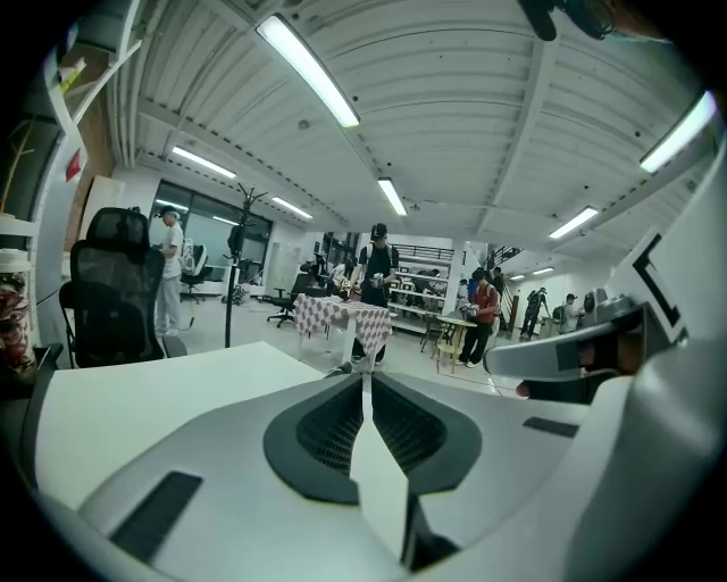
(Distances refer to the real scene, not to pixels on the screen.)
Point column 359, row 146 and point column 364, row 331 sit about 8 ft from each other.
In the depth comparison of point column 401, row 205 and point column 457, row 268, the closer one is point column 401, row 205.
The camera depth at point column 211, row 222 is 11 ft.
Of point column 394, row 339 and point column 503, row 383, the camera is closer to point column 503, row 383.
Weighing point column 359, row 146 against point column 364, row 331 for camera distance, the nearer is point column 364, row 331.
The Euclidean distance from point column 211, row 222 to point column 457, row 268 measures 21 ft.
